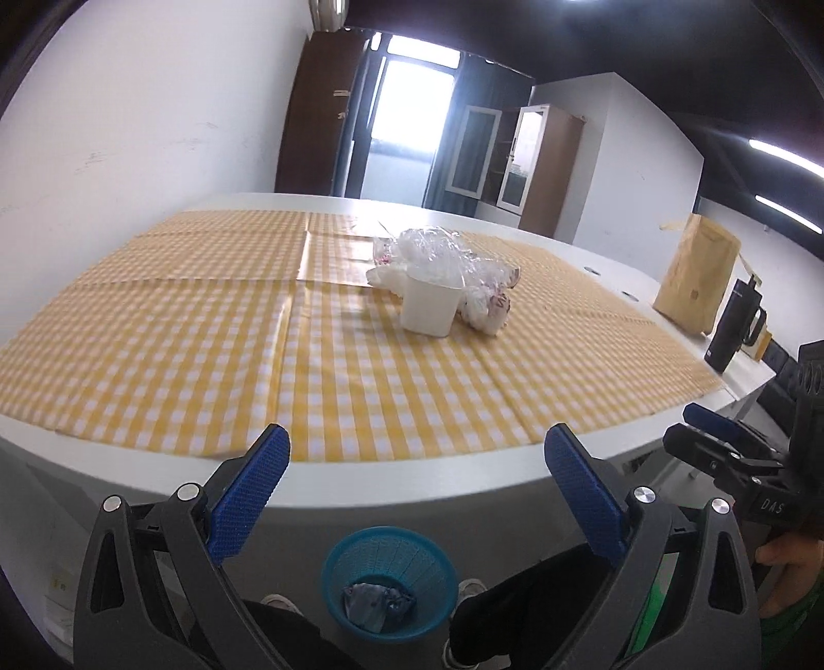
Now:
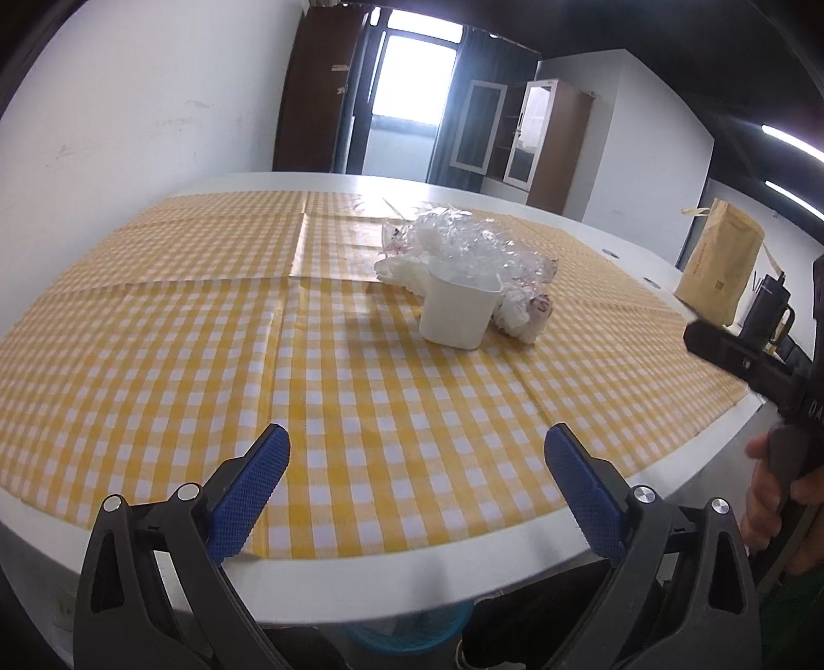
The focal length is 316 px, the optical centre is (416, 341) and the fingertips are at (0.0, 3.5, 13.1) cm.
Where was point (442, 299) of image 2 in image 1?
[417, 295]
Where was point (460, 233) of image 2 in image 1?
[430, 244]
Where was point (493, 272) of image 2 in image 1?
[457, 275]
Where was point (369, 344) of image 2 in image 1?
[359, 330]
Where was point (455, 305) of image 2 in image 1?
[426, 300]
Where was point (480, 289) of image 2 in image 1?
[446, 287]
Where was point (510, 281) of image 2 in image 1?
[473, 283]
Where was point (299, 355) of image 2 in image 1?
[304, 335]
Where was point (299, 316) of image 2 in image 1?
[305, 308]
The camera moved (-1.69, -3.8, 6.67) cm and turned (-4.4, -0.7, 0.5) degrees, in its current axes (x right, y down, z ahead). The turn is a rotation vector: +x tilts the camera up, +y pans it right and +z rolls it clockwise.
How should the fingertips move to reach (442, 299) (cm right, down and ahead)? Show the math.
Match in image 1: (417, 295)
Lens distortion: small
With the camera's turn undone = (417, 295) rotated by (4.4, 0.7, -0.5) degrees = (420, 270)
Shift in y = 270 - 299 = -29 px
Pixels from centre = 270 - 341 = -71 px
Depth = (focal length · move down - pixels from centre · move ahead) / shift = (316 · (-3.8) - (-71) · 6.67) / (-29) = (-1200.8 - (-473.57)) / (-29) = -727.23 / (-29) = 25.1 cm
Right of the camera = (x - centre x) · depth / focal length = (442 - 416) · 25.1 / 316 = 2.1 cm
Down from the camera = (y - centre y) · depth / focal length = (299 - 341) · 25.1 / 316 = -3.3 cm
From the fingertips = (right, down, depth) - fingertips = (2.1, -3.3, 25.1) - (0.0, 3.5, 13.1) = (2.1, -6.8, 12.0) cm
Is that point where the fingertips would close? no
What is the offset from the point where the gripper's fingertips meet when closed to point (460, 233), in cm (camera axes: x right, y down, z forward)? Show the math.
Match in image 1: (430, 244)
Lens distortion: small
With the camera's turn undone = (430, 244) rotated by (4.4, 0.7, -0.5) degrees = (433, 217)
Shift in x = 433 - 460 = -27 px
Pixels from centre = 433 - 416 = 17 px
Depth = (focal length · move right - pixels from centre · move ahead) / shift = (316 · (-1.69) - 17 · 6.67) / (-27) = (-534.04 - 113.39) / (-27) = -647.43 / (-27) = 24.0 cm
Right of the camera ≈ 3.5 cm
Down from the camera ≈ -8.6 cm
From the fingertips = (right, down, depth) - fingertips = (3.5, -8.6, 24.0) - (0.0, 3.5, 13.1) = (3.5, -12.1, 10.9) cm
Is that point where the fingertips would close? no
